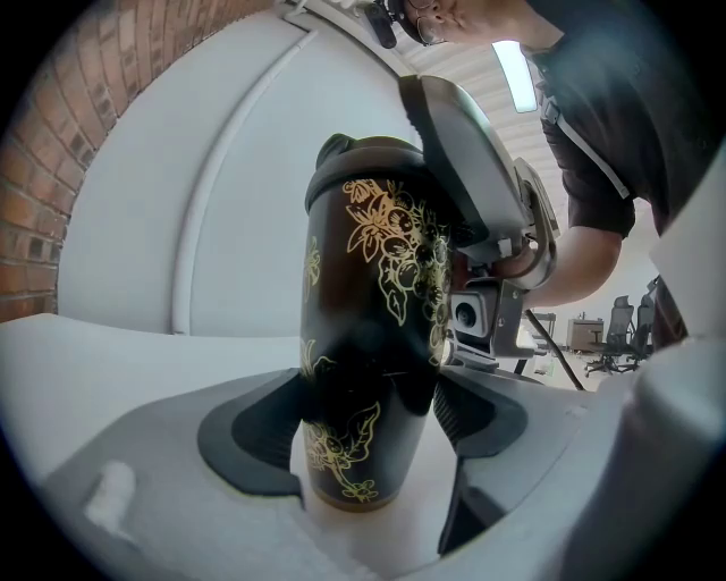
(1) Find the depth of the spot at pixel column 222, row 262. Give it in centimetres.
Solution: 36.1 centimetres
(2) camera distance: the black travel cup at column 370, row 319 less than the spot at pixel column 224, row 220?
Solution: yes
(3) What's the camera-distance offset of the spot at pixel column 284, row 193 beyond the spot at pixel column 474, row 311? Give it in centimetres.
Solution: 36.2 centimetres
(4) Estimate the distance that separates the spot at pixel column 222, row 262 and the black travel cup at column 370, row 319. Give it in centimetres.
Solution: 46.9 centimetres
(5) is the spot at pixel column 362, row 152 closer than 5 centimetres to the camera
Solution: no
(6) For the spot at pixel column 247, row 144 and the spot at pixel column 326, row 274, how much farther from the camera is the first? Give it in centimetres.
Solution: 28.6 centimetres
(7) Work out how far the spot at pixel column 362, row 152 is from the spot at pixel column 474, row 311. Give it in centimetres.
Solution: 11.3 centimetres
